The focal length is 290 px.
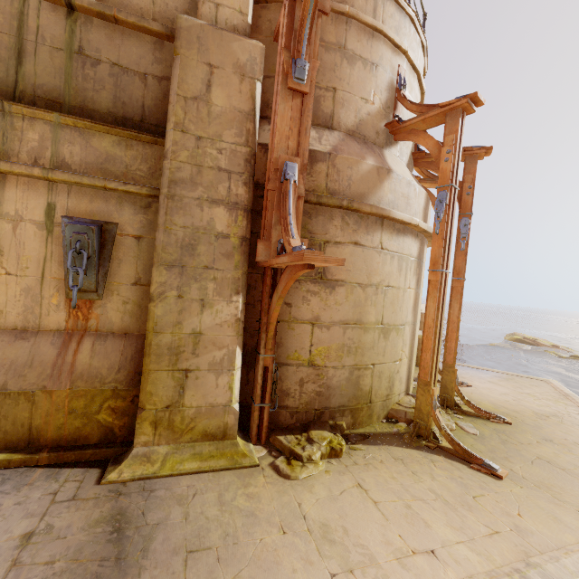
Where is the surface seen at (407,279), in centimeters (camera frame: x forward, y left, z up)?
(494, -201, 18)

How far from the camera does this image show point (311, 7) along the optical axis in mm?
3158

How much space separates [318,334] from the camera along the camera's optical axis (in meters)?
4.12

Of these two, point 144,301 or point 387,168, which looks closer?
point 144,301

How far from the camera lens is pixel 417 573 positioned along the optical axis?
7.30 ft

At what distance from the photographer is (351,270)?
423 centimetres

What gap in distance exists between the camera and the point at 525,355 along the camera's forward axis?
22938 millimetres

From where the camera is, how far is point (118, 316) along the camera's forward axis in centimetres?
362

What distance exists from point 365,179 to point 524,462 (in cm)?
449

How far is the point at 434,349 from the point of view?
13.9 ft

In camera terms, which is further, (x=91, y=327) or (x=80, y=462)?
(x=91, y=327)

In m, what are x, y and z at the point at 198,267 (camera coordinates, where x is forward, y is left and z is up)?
(3.44, 1.08, 0.26)

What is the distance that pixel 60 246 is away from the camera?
339cm

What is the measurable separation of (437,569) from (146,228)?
4.43m

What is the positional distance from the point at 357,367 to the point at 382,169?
3.01 meters

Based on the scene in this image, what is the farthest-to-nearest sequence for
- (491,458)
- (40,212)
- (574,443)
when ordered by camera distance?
(574,443) > (491,458) > (40,212)

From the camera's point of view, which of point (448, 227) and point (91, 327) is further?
point (448, 227)

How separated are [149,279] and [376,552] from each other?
3645mm

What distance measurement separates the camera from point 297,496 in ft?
9.55

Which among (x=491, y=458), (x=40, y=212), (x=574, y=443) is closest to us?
(x=40, y=212)

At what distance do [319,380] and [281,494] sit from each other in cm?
154

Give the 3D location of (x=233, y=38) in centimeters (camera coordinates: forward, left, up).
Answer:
(373, 72, 324)

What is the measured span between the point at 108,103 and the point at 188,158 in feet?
4.33
